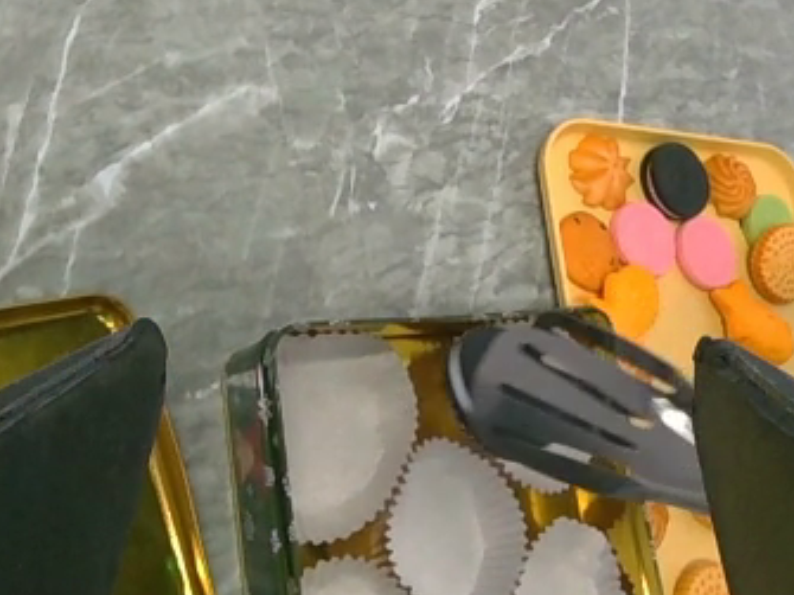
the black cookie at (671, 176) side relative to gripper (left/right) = right
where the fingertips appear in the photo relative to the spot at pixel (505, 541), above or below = above
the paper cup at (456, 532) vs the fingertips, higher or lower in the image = lower
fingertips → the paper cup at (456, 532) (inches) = 10.7
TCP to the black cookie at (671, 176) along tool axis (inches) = 11.7
